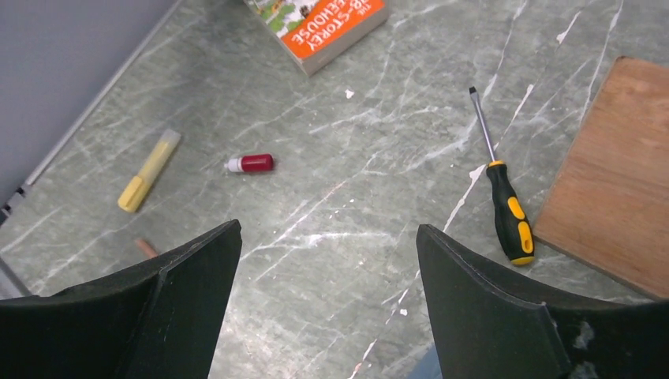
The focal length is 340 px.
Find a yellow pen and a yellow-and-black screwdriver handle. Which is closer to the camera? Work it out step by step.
Yellow pen: pixel (131, 199), depth ≈ 42.7 cm
Yellow-and-black screwdriver handle: pixel (512, 224), depth ≈ 31.8 cm
Depths: 31.8 < 42.7
Answer: yellow-and-black screwdriver handle
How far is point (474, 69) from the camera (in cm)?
40.1
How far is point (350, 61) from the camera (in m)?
0.437
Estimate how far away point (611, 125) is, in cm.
34.1
